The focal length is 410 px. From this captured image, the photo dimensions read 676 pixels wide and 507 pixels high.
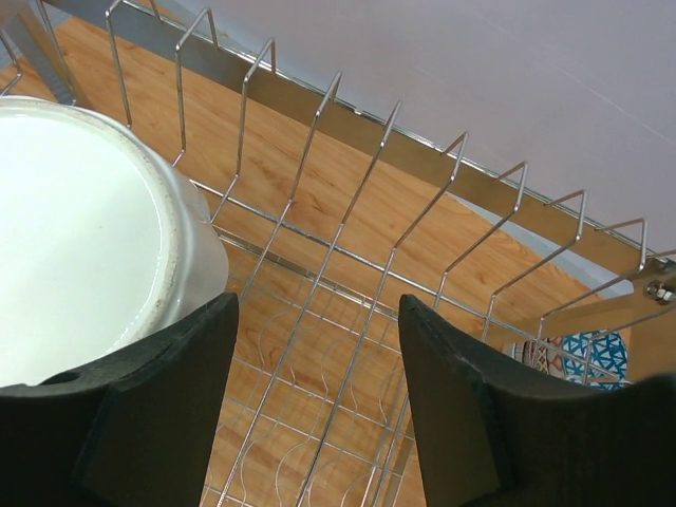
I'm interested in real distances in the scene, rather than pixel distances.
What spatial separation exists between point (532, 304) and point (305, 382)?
0.349 metres

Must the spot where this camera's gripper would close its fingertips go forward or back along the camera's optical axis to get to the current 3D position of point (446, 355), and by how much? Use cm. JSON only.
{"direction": "back", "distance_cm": 6.0}

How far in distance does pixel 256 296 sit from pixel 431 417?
44.1 cm

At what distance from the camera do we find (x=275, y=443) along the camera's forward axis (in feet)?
1.562

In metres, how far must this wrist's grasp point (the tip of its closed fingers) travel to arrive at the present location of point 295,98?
0.105

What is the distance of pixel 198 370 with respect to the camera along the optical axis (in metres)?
0.106

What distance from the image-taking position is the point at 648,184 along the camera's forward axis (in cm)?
46.9

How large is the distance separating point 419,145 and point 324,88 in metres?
0.487

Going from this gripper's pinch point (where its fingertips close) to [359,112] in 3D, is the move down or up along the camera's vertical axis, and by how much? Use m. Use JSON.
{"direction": "up", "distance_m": 0.084}

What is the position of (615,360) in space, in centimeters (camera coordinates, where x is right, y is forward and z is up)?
(33.2, 48.1, -13.0)

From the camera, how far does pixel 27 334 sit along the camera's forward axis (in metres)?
0.123

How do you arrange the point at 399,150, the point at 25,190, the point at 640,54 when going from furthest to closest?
the point at 640,54
the point at 399,150
the point at 25,190

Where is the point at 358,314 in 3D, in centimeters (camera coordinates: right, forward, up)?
(3.1, 54.3, -8.3)

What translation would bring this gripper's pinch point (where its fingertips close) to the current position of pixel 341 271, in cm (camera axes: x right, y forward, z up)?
(1.6, 40.7, -0.9)

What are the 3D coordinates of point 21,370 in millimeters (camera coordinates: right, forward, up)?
(-93, 120, -35)

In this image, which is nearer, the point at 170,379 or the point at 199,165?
the point at 170,379

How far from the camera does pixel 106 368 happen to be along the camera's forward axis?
80mm

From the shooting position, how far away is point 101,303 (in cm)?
13.1

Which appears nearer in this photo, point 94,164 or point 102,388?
point 102,388

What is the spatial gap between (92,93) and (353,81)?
364mm

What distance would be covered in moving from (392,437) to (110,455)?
493 mm

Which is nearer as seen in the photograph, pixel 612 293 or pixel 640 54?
pixel 640 54

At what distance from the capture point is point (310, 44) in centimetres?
57.5

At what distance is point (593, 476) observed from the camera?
0.146ft

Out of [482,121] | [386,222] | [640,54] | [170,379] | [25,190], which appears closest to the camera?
[170,379]

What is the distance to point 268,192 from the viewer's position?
0.570 meters
